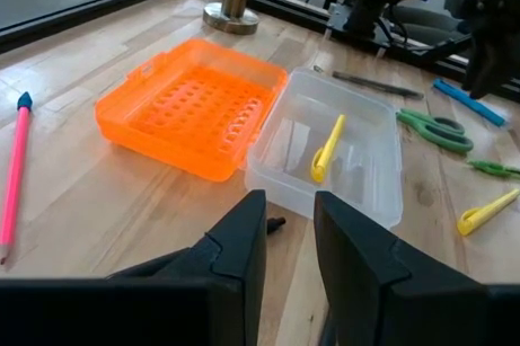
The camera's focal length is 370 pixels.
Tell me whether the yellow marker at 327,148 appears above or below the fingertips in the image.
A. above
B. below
A
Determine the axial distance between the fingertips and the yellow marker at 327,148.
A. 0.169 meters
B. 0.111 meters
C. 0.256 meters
C
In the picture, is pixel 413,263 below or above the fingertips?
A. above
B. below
B
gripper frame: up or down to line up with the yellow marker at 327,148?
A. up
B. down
B
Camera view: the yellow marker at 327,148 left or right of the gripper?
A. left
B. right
B
